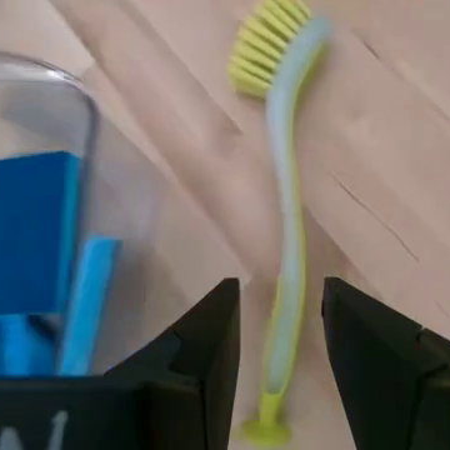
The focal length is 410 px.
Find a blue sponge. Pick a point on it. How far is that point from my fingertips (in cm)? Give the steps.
Where the fingertips would meet: pixel (284, 299), depth ~ 11.0 cm
Blue sponge: pixel (28, 201), depth ~ 26.0 cm
Forward = object depth - fingertip depth = 26.0 - 11.0 = 15.0 cm
Right of the fingertips ~ -15.1 cm
Down from the fingertips ~ -3.7 cm
Straight-line distance = sqrt(forward**2 + right**2 + down**2) = sqrt(15.0**2 + (-15.1)**2 + (-3.7)**2) = 21.6 cm
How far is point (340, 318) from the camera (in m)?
0.088
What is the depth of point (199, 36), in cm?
27.2
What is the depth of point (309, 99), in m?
0.254
